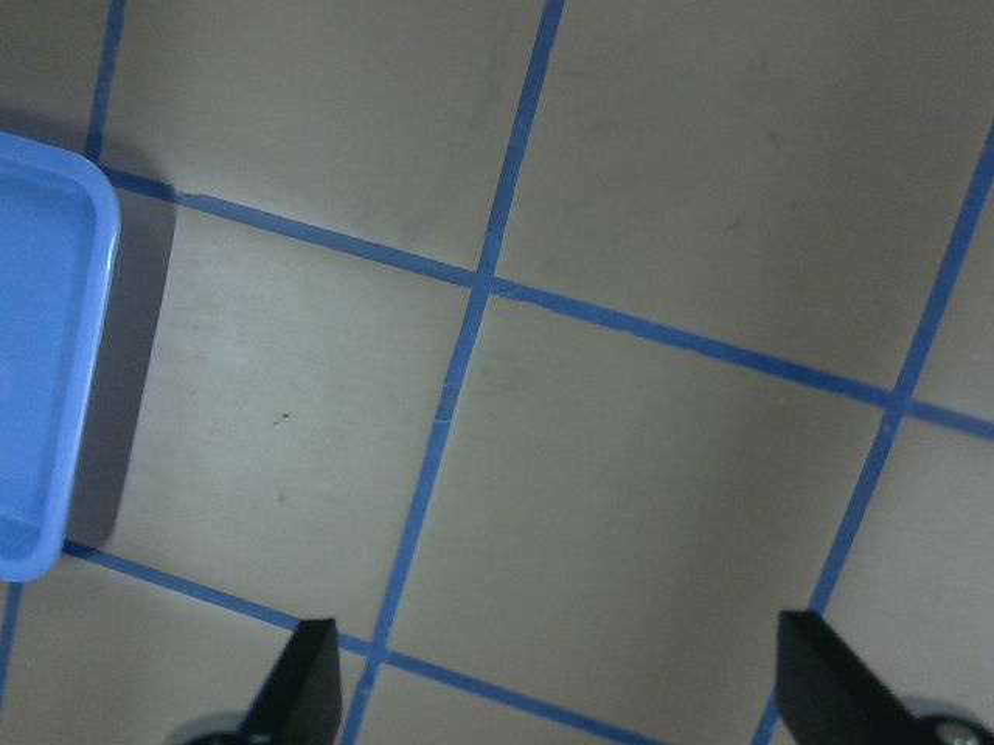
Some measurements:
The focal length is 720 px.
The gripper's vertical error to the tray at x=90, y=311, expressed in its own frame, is 0.065 meters up.
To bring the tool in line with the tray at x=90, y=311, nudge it left.
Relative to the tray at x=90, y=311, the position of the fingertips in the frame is lower.
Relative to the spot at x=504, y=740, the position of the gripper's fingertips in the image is higher.
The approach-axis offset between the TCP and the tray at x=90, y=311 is 0.256 meters.
